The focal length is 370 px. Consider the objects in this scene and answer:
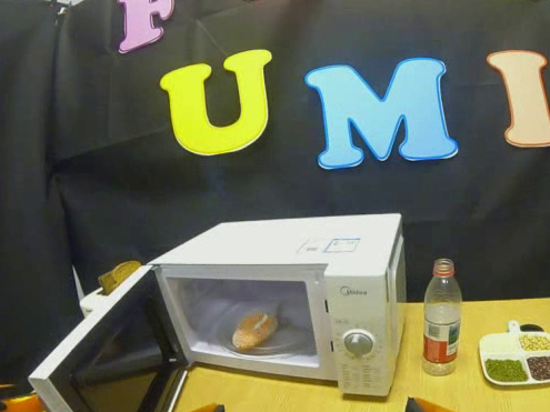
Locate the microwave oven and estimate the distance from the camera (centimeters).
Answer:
(308, 299), 46.9 centimeters

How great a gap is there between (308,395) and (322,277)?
226 millimetres

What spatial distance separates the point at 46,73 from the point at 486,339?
1.589 meters

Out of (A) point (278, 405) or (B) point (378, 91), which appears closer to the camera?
(A) point (278, 405)

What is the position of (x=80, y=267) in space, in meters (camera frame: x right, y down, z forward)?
(-0.664, 0.205, 1.054)

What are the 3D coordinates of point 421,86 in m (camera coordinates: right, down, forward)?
(0.330, -0.333, 0.739)

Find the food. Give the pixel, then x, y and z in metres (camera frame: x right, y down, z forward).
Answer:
[255,329], at (-0.040, 0.257, 0.618)

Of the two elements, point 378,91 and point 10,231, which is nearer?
point 378,91

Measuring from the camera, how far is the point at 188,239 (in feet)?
3.267

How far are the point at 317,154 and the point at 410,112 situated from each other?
0.251 meters

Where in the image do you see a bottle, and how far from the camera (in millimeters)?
(440, 318), 443 millimeters

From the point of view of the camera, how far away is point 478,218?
2.363 ft

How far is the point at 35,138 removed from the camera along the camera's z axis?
102.5 cm

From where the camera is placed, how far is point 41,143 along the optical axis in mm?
1029

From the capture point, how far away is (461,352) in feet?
1.638

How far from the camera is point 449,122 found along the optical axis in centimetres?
72.7

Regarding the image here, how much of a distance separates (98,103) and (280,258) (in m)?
0.917

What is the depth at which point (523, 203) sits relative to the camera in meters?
0.674

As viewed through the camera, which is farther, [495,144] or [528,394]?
[495,144]

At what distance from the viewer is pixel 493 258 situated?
0.710 m
